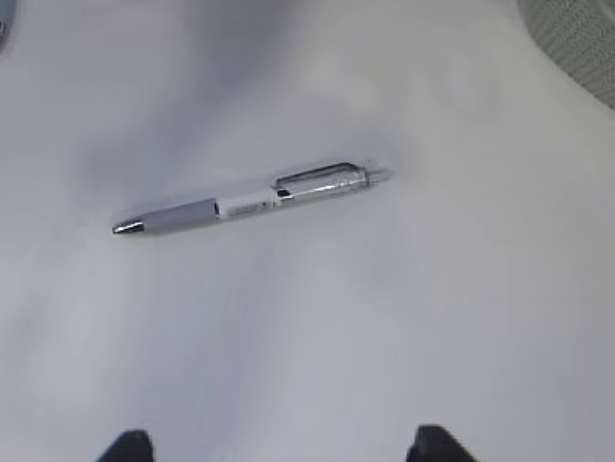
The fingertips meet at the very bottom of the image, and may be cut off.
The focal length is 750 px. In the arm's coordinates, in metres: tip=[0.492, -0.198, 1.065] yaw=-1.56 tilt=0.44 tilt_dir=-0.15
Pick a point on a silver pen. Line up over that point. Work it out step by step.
Silver pen: at (341, 178)
Going straight down, the gripper lands at: (230, 345)
Gap right in the image ≈ 0.060 m
Gap up in the image ≈ 0.088 m
Image right, in the arm's axes = (cos(yaw), sin(yaw)) = (cos(-1.56), sin(-1.56)) = (0.011, -1.000)
Image up, in the arm's axes = (-sin(yaw), cos(yaw)) = (1.000, 0.011)
Move = gap right * image right + gap up * image up = 0.060 * (0.011, -1.000) + 0.088 * (1.000, 0.011) = (0.089, -0.059) m
New position = tip + move = (0.492, -0.198) + (0.089, -0.059) = (0.581, -0.257) m
Distance to move = sqrt(0.089^2 + (-0.059)^2) = 0.107 m
Lined up before the move (within 0.02 m)? 0.107 >= 0.02, so no
